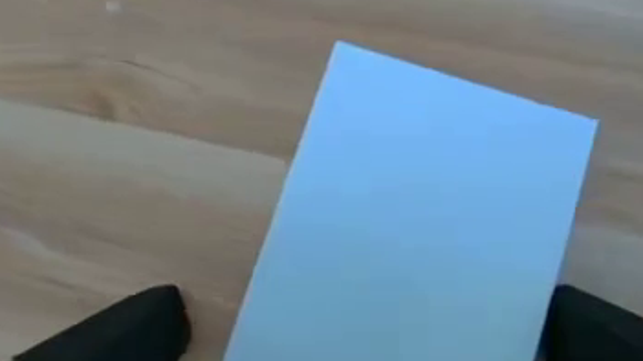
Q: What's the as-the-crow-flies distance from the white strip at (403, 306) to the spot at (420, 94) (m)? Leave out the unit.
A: 0.036
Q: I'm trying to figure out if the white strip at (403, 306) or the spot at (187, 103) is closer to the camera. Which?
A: white strip at (403, 306)
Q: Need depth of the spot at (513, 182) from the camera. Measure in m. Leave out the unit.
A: 0.101
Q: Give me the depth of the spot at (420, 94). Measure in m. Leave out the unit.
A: 0.103
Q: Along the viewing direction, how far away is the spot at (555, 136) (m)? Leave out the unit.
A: 0.102
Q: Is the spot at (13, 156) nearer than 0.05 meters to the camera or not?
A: no
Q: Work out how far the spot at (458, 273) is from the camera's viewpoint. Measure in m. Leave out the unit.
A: 0.098
